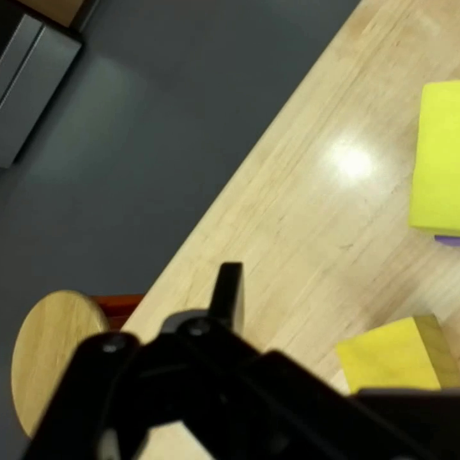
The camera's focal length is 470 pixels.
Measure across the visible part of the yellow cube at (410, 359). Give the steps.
Physical size: about 6.7 cm
Endpoints: (347, 382), (448, 346)
Apparent size = sqrt((448 - 347)^2 + (382 - 346)^2) = 107 px
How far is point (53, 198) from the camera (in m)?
2.37
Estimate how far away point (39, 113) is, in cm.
243.6
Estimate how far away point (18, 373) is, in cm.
110.3
